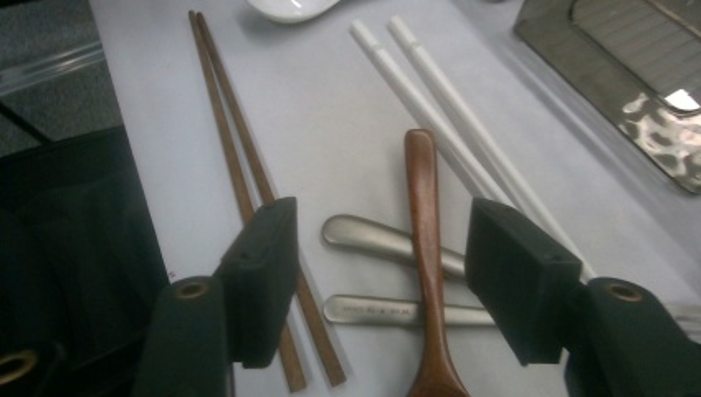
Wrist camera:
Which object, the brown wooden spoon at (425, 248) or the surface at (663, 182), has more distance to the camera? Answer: surface at (663, 182)
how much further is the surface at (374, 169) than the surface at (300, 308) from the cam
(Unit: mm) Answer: 31
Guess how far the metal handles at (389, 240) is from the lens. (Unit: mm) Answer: 177
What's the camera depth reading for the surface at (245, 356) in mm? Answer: 71
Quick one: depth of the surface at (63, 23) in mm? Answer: 1160
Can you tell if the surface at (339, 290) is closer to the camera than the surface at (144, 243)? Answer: yep
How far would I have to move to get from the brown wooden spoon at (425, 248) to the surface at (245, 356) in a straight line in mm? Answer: 110
